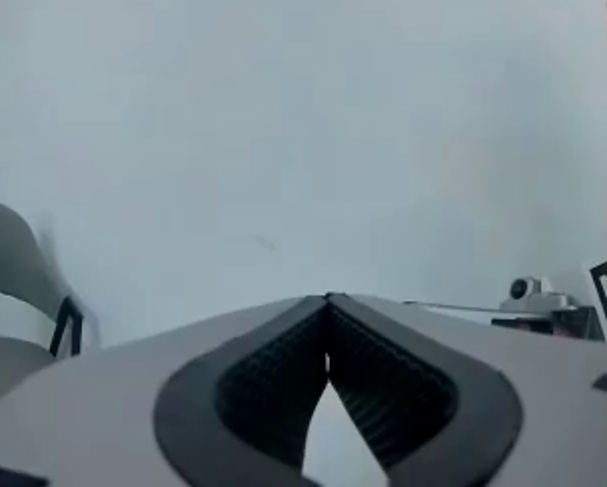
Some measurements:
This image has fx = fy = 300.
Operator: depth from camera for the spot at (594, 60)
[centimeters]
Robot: 52.2 cm
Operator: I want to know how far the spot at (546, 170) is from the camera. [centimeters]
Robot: 59.3 cm
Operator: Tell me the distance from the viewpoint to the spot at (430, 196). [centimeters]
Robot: 65.5 cm
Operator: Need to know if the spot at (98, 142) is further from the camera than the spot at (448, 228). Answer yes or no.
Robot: yes
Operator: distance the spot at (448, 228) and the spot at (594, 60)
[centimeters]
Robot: 66.2 cm
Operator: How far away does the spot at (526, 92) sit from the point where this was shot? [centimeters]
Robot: 58.1 cm
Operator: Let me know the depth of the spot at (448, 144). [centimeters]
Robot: 63.6 cm
